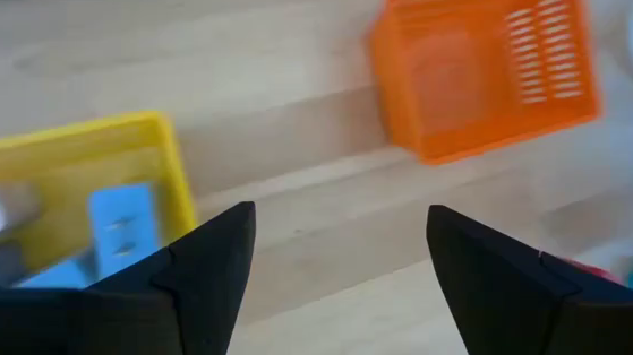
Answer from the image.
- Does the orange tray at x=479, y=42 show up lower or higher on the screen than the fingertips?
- higher
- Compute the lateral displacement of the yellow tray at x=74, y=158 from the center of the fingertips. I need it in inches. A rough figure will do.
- left by 6 inches
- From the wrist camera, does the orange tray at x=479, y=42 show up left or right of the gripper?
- right
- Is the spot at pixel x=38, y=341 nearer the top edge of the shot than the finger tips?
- no
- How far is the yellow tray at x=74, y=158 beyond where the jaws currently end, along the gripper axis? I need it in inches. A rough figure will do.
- 4 inches
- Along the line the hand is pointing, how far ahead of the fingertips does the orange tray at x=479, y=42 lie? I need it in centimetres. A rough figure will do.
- 21 centimetres
